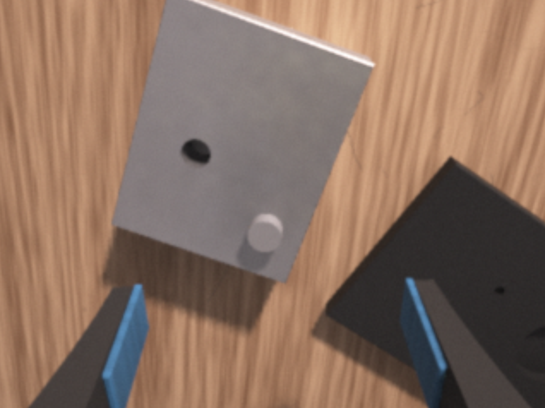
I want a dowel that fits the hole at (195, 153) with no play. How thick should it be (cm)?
1.1
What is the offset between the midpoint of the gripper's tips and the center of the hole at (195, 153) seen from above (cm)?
4.7
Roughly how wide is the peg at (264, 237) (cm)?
1.2
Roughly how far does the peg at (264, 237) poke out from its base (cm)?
0.7
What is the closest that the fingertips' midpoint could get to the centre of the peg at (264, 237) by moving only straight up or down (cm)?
0.9
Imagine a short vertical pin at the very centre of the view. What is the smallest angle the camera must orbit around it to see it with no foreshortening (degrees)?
66
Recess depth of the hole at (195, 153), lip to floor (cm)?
1.6
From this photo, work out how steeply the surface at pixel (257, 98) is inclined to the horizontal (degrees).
0
